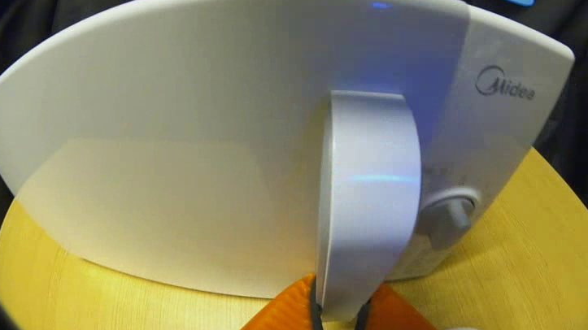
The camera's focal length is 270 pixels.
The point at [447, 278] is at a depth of 20.4 cm.
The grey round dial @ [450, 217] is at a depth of 10.5 cm.
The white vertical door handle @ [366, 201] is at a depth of 5.5 cm.
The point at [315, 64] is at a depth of 6.7 cm.
